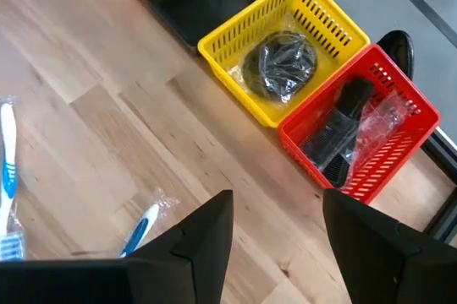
### Straight-line distance from the fingertips of the gripper to the yellow bin at (333, 33): at most 0.5 m?
[A] No
[B] Yes
[B]

### Judging by the photo, is the toothbrush at (143, 227) left of the gripper fingertips or right of them?
[A] right
[B] left
[B]

### In the image, should the yellow bin at (333, 33) move up or down to reach the toothbrush at (143, 227)?
[A] up
[B] down
[B]

